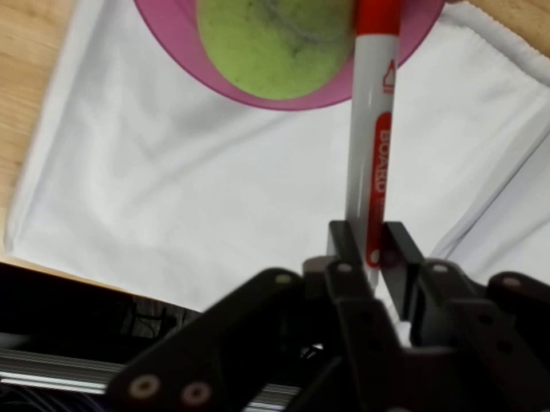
does the pink bowl at [172, 29] exceed 13 in in distance from the camera
(a) Yes
(b) No
Answer: (b)
What's nearer the camera in this picture, the red-capped marker at [372, 115] or the spot at pixel [339, 123]?
(a) the red-capped marker at [372, 115]
(b) the spot at pixel [339, 123]
Answer: (a)
Which is the closer of the two, the spot at pixel [481, 261] or the spot at pixel [362, 129]?
(a) the spot at pixel [481, 261]
(b) the spot at pixel [362, 129]
Answer: (b)
How far does the pink bowl at [172, 29] sit from the red-capped marker at [372, 115]? Measure in inches. No need to be exact.
Answer: 3 in.
what is distance of the spot at pixel [66, 240] to the camera
(a) 12 in
(b) 9 in
Answer: (a)
